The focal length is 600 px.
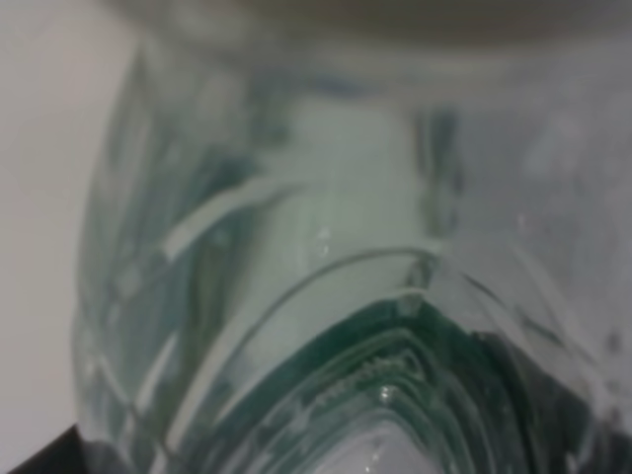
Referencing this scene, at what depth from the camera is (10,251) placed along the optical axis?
0.750 ft

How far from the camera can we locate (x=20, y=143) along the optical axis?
215 mm

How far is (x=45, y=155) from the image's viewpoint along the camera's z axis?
0.223m

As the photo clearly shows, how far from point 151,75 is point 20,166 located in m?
0.060

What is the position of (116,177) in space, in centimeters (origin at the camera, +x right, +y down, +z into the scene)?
(-8.1, -2.4, 24.2)

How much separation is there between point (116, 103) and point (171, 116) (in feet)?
0.081

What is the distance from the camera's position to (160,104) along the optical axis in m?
0.246

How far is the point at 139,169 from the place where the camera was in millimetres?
248

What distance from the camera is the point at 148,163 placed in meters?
0.250

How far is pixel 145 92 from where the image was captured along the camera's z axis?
0.240 metres

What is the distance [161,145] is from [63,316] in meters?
0.080

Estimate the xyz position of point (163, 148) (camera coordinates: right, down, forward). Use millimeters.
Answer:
(-65, -37, 253)

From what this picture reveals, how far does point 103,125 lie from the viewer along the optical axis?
23.3 cm

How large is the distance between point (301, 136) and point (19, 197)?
0.122 metres

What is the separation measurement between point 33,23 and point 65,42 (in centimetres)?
1.3

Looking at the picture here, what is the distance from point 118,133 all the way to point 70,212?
3.6 centimetres

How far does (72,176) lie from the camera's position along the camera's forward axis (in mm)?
233

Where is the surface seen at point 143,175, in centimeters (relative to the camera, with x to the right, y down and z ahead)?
(-7.2, -2.6, 24.9)
